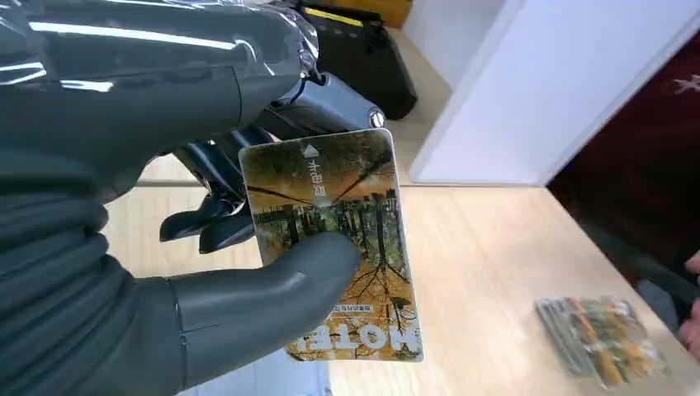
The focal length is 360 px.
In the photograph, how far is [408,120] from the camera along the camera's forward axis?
0.457m

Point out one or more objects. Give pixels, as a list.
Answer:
- hotel key card (380, 235)

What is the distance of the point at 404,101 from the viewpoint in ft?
1.435

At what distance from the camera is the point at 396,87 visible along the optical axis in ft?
1.422
